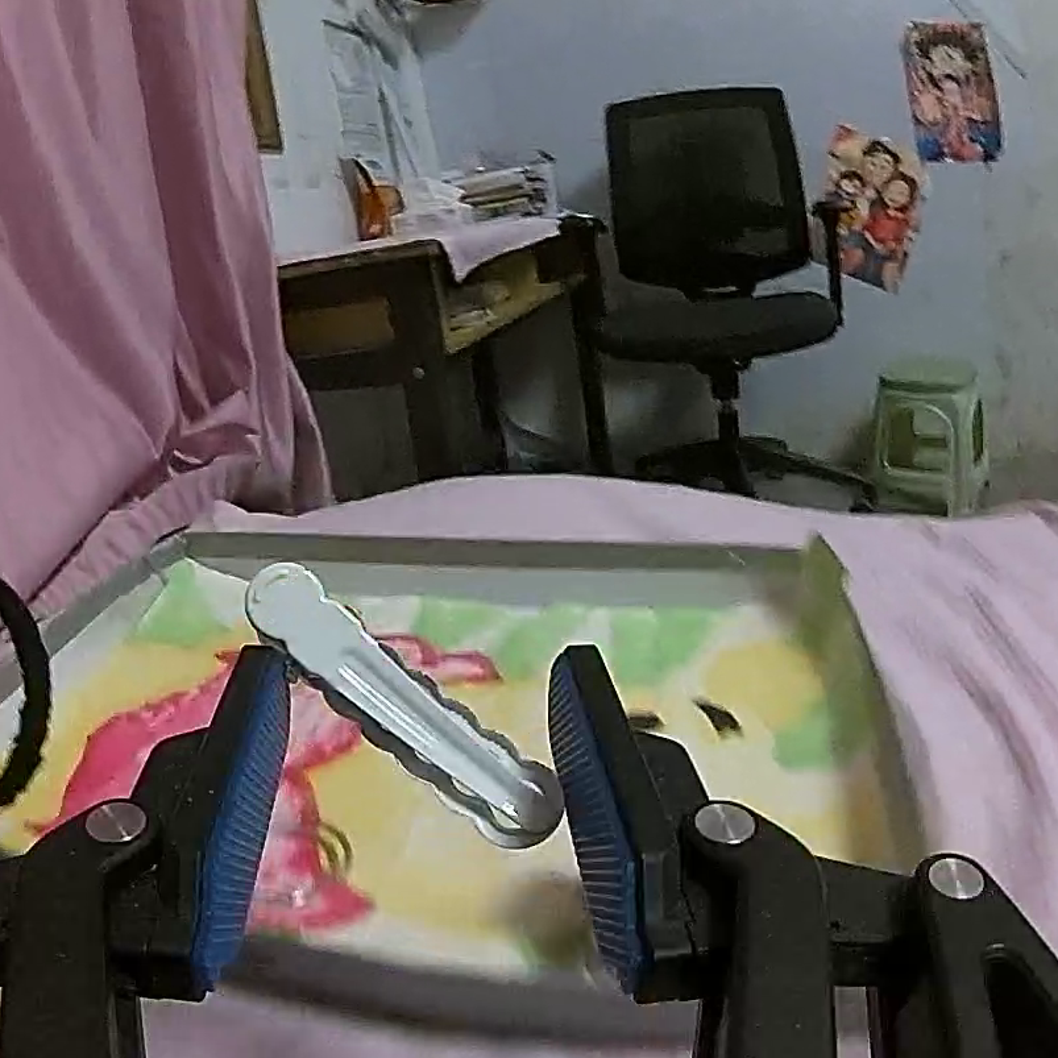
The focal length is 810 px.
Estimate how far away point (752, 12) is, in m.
1.67
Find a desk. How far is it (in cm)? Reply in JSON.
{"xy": [405, 312], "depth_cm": 103.1}
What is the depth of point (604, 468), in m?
2.11
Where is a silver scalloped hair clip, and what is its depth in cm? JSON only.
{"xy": [405, 708], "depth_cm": 11.0}
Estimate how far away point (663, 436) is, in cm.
209.4
